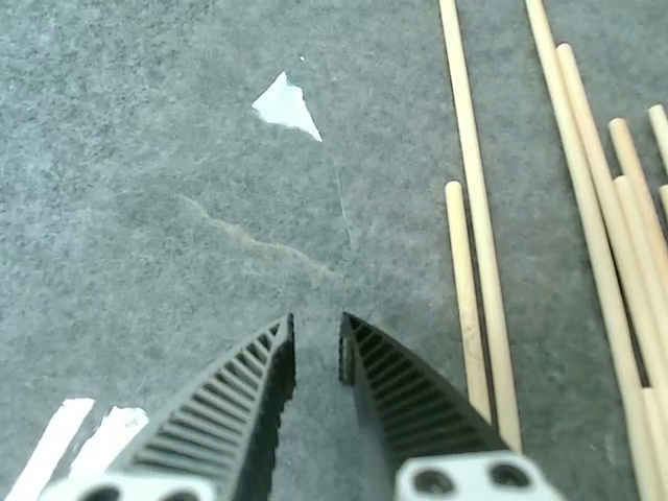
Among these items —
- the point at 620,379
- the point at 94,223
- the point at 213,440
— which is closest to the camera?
the point at 213,440

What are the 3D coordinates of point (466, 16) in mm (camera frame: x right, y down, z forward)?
(52, -92, 187)

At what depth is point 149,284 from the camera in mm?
162

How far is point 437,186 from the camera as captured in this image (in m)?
0.168

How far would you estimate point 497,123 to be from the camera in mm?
174

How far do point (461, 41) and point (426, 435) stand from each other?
154 millimetres

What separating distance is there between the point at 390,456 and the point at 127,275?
0.117 m

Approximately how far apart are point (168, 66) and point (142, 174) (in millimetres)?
47

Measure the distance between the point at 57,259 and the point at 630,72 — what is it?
22.0 cm

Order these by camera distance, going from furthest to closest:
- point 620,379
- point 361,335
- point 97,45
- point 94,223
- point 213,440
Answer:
1. point 97,45
2. point 94,223
3. point 620,379
4. point 361,335
5. point 213,440

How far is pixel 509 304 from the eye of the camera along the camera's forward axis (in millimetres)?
156

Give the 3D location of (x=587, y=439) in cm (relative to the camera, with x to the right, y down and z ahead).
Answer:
(7.7, 5.8, 14.4)

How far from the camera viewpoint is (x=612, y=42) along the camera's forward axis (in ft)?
0.596

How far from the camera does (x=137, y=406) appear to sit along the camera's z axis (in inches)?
5.95

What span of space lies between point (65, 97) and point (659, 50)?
230 millimetres

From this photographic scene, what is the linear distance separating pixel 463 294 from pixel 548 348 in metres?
0.031

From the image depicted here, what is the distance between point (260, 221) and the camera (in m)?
0.167

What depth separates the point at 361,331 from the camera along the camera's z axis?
0.406ft

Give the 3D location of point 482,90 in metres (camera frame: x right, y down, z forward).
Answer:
(0.056, -0.060, 0.178)

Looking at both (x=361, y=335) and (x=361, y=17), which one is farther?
(x=361, y=17)

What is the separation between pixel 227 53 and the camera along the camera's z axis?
187 millimetres

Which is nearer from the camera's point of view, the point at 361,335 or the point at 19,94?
the point at 361,335

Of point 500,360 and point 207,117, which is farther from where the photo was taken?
point 207,117
